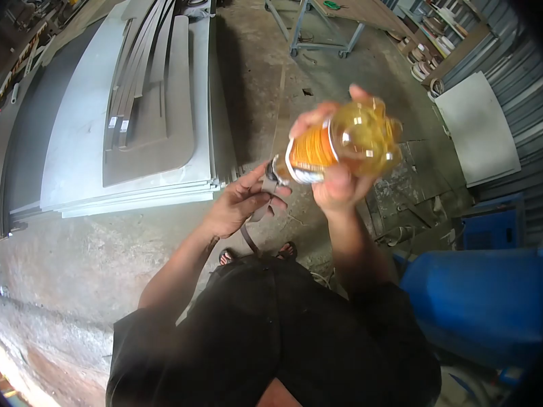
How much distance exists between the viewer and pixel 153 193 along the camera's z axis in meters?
0.82

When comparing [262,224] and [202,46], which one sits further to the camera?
[262,224]

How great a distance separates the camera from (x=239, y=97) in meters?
1.57

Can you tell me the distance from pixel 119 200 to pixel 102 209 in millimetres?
165

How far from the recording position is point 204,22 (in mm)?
1031

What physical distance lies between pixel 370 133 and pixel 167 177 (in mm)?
862

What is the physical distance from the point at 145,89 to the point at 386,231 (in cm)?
190.3

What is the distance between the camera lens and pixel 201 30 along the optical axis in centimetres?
98.4

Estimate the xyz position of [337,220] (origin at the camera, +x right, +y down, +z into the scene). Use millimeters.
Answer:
(78, 20, 238)

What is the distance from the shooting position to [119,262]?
50.80 inches

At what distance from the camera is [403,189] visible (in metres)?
1.63

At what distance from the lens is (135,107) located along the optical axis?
779 millimetres

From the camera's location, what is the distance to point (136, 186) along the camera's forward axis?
2.606 feet

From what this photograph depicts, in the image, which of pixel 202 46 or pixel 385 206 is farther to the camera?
pixel 385 206

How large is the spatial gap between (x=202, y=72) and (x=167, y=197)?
684 mm

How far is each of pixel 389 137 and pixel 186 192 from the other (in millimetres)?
859

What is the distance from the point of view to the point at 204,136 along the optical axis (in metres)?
0.86

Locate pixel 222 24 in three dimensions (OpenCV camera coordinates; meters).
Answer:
(-0.511, -2.023, 1.645)

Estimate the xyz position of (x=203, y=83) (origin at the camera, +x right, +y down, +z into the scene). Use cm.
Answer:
(-33.7, -61.6, 89.8)

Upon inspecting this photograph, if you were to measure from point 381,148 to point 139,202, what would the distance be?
3.238ft
